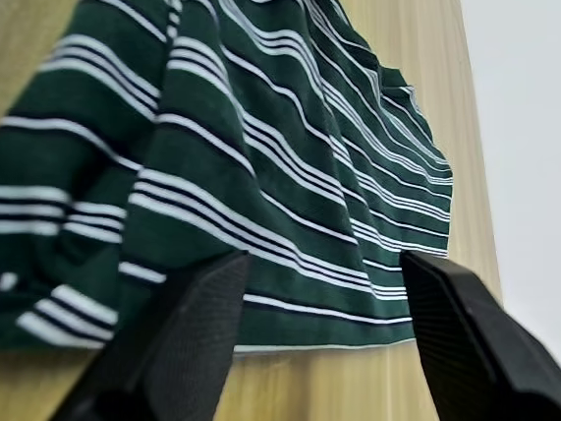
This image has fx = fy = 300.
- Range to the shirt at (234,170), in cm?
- 12.6 cm
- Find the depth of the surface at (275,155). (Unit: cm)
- 15.7 cm
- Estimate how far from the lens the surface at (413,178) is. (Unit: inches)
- 11.7 in
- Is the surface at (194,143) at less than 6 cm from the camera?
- nope
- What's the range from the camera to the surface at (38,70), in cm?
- 10.9 cm
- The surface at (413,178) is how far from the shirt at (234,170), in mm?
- 231 mm
